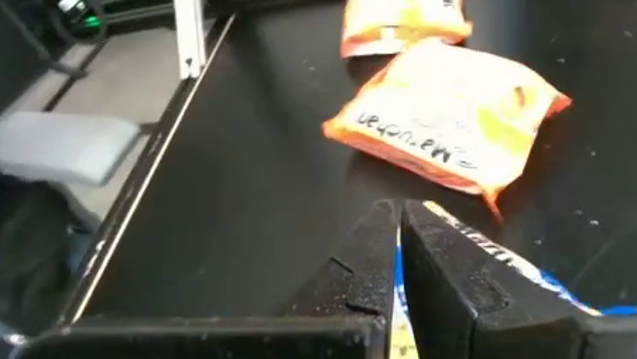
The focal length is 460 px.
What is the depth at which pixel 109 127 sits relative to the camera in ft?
1.503

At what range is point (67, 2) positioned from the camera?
57.1 centimetres

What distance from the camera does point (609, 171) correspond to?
0.865 ft

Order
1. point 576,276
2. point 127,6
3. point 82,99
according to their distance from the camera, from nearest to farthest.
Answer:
point 576,276 < point 127,6 < point 82,99

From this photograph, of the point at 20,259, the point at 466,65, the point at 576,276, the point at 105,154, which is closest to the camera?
the point at 576,276

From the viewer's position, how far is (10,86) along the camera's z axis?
1.933m

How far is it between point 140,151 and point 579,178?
366mm

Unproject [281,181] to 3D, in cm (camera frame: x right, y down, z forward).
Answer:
(-2.6, 0.1, 34.3)

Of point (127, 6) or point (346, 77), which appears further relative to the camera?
point (127, 6)

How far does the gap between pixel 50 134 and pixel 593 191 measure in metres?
0.486

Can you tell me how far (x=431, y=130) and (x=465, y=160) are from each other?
0.099ft

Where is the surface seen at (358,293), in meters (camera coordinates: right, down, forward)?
(0.006, 0.016, 0.066)

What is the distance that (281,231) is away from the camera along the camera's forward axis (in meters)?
0.315

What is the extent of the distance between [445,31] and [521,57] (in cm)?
6.4

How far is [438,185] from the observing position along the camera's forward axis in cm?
29.7

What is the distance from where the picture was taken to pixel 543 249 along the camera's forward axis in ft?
0.817

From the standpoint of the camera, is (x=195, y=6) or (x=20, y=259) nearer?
(x=20, y=259)

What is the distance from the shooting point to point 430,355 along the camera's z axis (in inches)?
3.10

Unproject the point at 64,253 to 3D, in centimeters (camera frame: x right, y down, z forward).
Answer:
(-19.7, 5.7, 38.4)

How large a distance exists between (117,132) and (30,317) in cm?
17.1

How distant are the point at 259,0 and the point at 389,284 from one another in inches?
19.45

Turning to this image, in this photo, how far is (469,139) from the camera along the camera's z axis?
27.3cm

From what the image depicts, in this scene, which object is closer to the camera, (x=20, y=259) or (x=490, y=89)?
(x=490, y=89)
